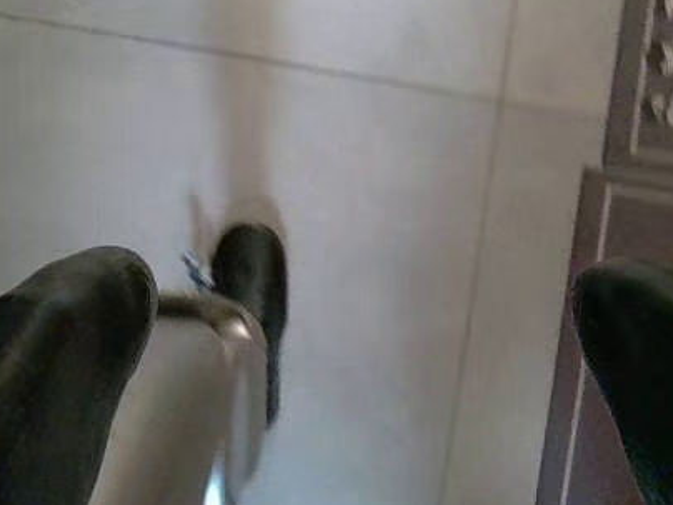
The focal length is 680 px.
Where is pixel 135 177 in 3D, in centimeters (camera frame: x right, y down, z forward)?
(-18.4, -6.8, 60.2)

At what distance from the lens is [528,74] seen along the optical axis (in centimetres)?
63.2

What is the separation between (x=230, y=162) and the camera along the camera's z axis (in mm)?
611

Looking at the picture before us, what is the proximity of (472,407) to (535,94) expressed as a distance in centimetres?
30.2

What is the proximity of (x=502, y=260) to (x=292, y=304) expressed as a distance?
0.662 feet

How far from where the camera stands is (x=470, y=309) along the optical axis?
0.639 metres

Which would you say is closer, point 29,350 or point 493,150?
point 29,350

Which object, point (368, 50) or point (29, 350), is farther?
point (368, 50)

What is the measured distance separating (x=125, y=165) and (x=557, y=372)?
449 mm

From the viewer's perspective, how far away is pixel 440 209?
2.092ft

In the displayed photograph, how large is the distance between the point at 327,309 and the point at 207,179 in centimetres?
16.4

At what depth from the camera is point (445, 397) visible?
64.6 cm

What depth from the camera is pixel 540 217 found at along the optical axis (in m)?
0.648

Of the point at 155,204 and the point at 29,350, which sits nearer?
the point at 29,350

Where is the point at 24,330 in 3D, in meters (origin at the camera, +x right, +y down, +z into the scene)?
(-0.033, 0.008, 0.070)

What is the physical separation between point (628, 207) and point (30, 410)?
66.5 centimetres

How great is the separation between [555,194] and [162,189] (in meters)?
0.370

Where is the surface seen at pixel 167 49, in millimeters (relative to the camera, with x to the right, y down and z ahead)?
(-154, -183, 592)

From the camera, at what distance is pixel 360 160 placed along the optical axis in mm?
624

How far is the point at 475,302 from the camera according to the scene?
25.21 inches

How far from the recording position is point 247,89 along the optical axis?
1.980 ft
